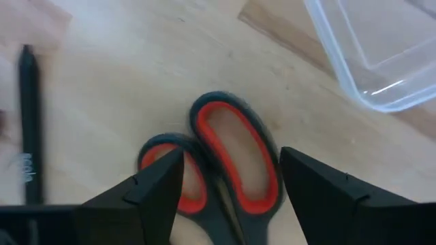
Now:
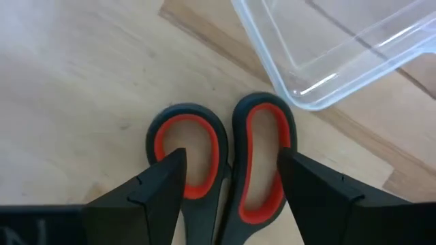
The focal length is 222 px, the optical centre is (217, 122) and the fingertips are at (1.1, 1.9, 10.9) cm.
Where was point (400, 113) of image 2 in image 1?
out of view
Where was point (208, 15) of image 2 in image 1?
[285, 15]
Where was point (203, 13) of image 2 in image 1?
[279, 15]
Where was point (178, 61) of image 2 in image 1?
[254, 61]
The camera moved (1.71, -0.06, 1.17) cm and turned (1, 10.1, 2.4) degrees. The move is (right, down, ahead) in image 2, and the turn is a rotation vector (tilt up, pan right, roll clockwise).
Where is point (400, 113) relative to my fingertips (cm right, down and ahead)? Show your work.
Match in image 1: out of view, so can't triangulate
Estimated depth ≈ 12.5 cm
Right of the camera = (x − centre x) × depth / focal length = (400 − 217) × 12.5 / 222 = 10.3 cm
Down from the camera = (y − centre y) × depth / focal length = (113 − 122) × 12.5 / 222 = -0.5 cm
From the fingertips = (right, down, depth) − fingertips = (10.3, -0.5, 12.5) − (1.1, 1.9, 10.9) = (9.2, -2.4, 1.6) cm
Between the fingers? no
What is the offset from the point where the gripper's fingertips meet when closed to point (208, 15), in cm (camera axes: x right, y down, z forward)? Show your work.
Match in image 1: (285, 15)
Lens distortion: small
With the camera's turn undone = (285, 15) rotated by (-1, -10.1, -2.4) degrees = (239, 22)
Disparity in x = 239 − 208 = 31 px
Pixels from centre = 239 − 217 = 22 px
Depth = (focal length × move right − pixels from centre × move ahead) / disparity = (222 × 1.71 − 22 × 1.17) / 31 = (379.62 − 25.74) / 31 = 353.88 / 31 = 11.4 cm
Right of the camera = (x − centre x) × depth / focal length = (208 − 217) × 11.4 / 222 = -0.5 cm
Down from the camera = (y − centre y) × depth / focal length = (15 − 122) × 11.4 / 222 = -5.5 cm
From the fingertips = (right, down, depth) − fingertips = (-0.5, -5.5, 11.4) − (1.1, 1.9, 10.9) = (-1.6, -7.4, 0.5) cm
Between the fingers? no
